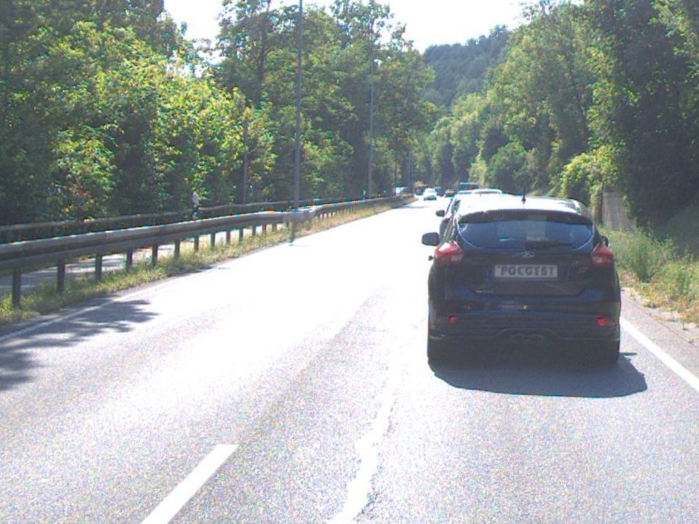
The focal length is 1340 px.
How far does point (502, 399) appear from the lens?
997 cm

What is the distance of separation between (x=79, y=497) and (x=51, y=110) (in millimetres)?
26691

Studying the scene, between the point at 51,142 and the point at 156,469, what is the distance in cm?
2436

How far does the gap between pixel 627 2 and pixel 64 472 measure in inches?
1057

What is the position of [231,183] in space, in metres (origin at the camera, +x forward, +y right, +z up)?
(53.79, -4.61, 3.00)

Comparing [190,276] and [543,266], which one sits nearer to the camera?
[543,266]

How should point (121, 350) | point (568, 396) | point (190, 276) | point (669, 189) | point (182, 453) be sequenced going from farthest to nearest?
point (669, 189)
point (190, 276)
point (121, 350)
point (568, 396)
point (182, 453)

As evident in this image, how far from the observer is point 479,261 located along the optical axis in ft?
38.1

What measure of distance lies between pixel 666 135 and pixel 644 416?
25310 millimetres

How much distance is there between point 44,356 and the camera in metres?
7.59

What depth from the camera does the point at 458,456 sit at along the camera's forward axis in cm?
786

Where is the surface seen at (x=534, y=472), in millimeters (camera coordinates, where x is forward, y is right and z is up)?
(7365, 1018, -1104)

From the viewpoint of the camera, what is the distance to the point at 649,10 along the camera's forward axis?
32017 millimetres

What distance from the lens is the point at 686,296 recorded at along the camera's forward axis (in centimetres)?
1780

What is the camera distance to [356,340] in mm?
13937

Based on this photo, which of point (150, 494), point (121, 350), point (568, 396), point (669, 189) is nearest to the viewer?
point (150, 494)

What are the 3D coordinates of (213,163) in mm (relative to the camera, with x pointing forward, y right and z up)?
(45378, -4514, 3146)

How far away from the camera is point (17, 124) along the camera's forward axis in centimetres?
2995

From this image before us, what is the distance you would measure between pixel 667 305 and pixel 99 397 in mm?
9690

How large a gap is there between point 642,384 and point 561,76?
62609 mm

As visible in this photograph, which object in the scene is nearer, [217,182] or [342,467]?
[342,467]

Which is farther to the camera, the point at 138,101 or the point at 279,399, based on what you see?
the point at 138,101

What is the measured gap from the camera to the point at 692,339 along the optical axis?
1383 centimetres
